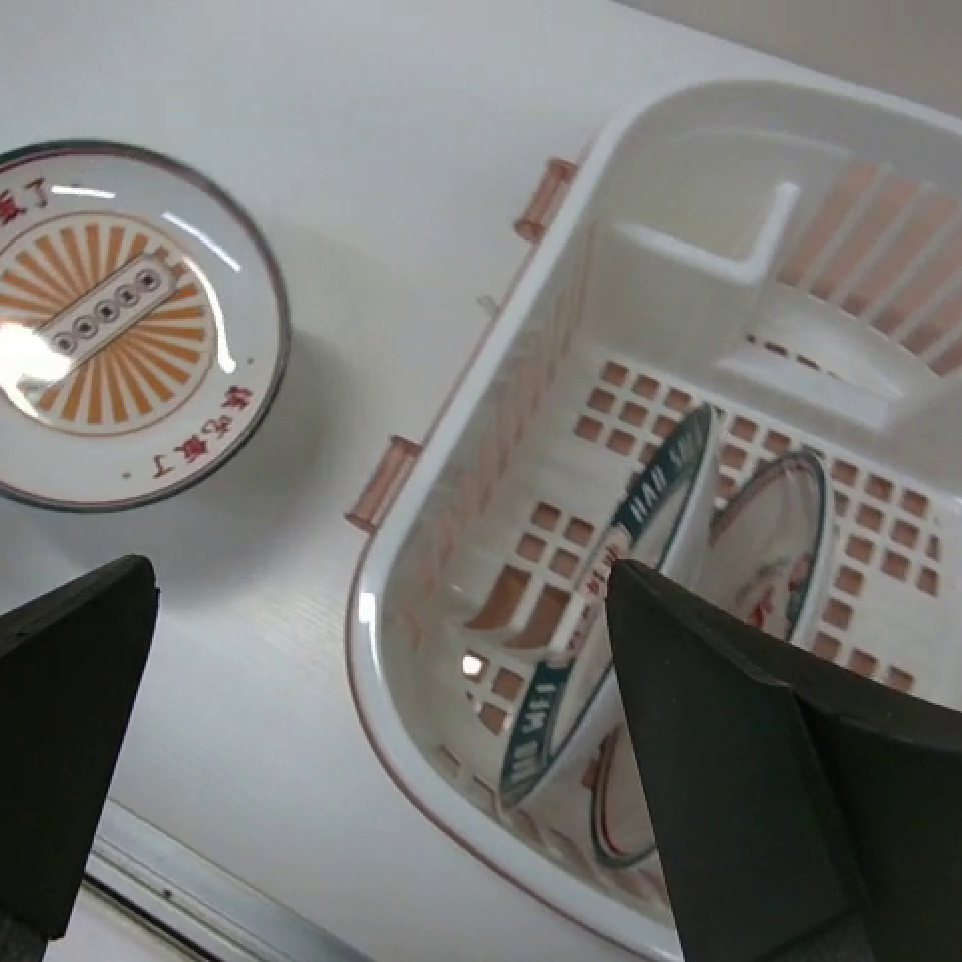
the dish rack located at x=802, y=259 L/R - right
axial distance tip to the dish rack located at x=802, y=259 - 33 cm
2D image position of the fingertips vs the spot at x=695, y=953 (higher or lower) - higher
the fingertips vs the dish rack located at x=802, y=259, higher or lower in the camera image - lower
